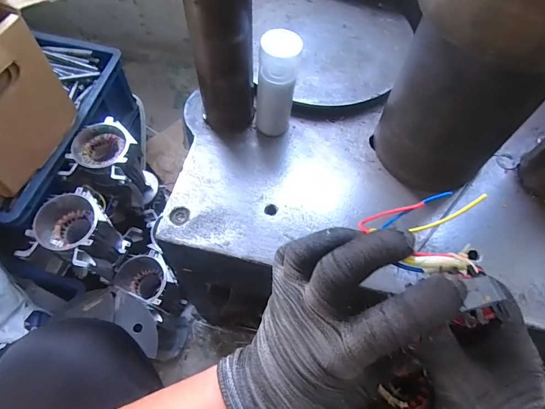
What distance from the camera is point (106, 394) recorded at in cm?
33.9

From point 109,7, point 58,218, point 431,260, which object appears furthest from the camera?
point 109,7

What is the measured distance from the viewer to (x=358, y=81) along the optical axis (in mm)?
495

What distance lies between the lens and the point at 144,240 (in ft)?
2.455

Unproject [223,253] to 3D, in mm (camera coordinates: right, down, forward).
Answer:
(-52, 53, 402)

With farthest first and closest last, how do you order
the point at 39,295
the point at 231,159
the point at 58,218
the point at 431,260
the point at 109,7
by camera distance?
1. the point at 109,7
2. the point at 39,295
3. the point at 58,218
4. the point at 231,159
5. the point at 431,260

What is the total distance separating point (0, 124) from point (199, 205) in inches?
13.17

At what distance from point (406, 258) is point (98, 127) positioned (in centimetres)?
63.7

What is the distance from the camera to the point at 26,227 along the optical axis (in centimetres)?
59.9

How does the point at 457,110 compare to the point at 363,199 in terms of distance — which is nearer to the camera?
the point at 457,110

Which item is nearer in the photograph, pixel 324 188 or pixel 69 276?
pixel 324 188

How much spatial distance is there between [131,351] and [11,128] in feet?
1.308

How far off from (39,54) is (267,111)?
0.380 meters

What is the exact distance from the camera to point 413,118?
0.368 meters

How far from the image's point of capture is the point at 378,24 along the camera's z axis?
21.55 inches

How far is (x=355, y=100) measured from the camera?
484 mm

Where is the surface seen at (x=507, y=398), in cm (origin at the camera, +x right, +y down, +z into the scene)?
(13.7, 11.3, 21.9)

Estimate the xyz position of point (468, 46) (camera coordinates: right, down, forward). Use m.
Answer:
(0.148, -0.120, 0.284)

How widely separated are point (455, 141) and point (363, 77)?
0.176 metres

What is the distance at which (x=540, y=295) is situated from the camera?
15.34 inches

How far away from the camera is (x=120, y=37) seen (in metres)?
1.141

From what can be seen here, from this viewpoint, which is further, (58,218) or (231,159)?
(58,218)

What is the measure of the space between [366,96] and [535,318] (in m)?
0.312
